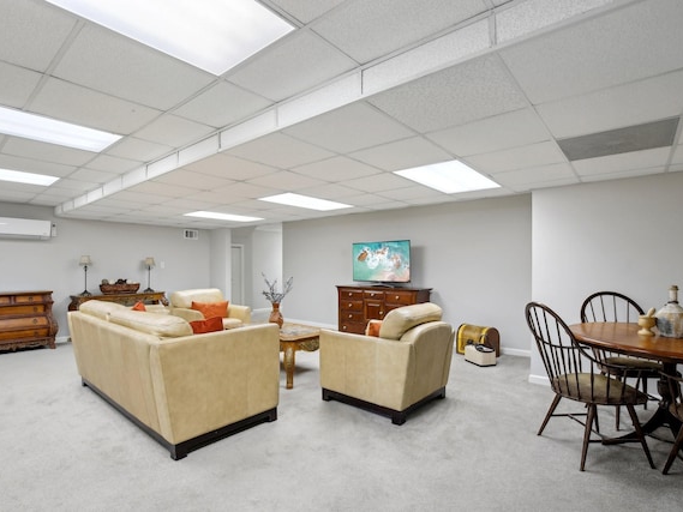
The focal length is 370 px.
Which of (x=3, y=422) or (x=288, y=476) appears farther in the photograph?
(x=3, y=422)

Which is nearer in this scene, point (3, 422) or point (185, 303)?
point (3, 422)

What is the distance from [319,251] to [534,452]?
5.66m

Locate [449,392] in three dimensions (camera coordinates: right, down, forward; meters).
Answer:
(1.12, 1.43, 3.87)

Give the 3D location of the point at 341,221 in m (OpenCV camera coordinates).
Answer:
(-0.01, -0.71, 7.44)

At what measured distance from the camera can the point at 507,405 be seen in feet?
11.6

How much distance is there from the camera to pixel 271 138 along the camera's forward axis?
2.70 metres

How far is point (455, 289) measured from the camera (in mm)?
5966

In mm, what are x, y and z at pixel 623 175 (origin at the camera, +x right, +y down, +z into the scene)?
(2884, -826, 3853)

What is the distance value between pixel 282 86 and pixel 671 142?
2.93m

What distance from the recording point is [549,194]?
433cm

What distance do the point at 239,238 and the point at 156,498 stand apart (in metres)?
8.19

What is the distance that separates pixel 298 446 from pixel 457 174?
3152 millimetres

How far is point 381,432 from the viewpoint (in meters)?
2.93

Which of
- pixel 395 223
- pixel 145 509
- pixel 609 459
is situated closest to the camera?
pixel 145 509

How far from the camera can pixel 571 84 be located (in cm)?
197

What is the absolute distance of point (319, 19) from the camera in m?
1.60

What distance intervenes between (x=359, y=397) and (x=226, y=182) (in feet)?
8.79

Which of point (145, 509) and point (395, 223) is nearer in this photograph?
point (145, 509)

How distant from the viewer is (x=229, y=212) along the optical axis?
6.42m

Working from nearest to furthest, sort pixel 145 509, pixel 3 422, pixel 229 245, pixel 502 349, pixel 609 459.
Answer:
pixel 145 509 → pixel 609 459 → pixel 3 422 → pixel 502 349 → pixel 229 245

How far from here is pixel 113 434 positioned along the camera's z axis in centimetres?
284

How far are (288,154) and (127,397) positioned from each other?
2.41 m
